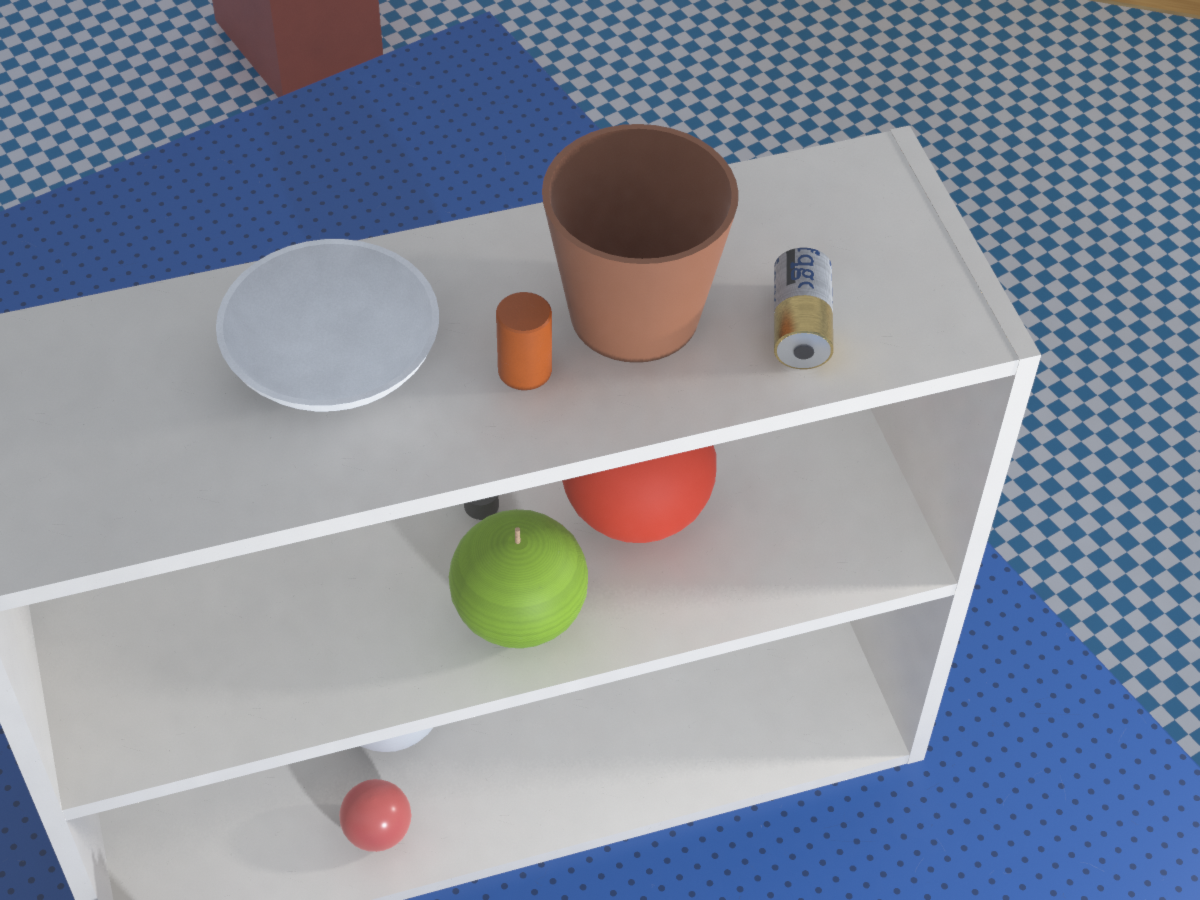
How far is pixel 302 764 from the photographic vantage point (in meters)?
1.172

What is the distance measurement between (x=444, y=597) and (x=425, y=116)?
0.588 metres

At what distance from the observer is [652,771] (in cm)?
117.3

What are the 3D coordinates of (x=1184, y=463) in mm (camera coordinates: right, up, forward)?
(637, -15, 2216)

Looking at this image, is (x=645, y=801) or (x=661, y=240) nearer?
(x=661, y=240)

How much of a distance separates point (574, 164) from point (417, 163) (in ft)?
2.071

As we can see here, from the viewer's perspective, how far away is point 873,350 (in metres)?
0.906

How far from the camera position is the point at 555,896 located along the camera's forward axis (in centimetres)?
113.5

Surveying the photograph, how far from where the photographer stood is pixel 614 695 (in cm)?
120.4

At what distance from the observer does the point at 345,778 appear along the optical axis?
1.167 metres

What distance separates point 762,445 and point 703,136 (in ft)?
4.835

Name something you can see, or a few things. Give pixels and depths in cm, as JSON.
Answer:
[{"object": "bowl", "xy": [327, 324], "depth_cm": 90.4}, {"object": "battery", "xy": [803, 308], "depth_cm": 88.5}]

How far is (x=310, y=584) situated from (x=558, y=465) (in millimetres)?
225

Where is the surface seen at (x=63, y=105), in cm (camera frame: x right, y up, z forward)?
(-66.7, 42.9, 253.2)

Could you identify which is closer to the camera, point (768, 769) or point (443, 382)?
point (443, 382)

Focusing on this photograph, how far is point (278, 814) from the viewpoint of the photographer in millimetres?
1152

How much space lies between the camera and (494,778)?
3.834 feet

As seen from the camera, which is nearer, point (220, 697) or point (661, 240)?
point (661, 240)
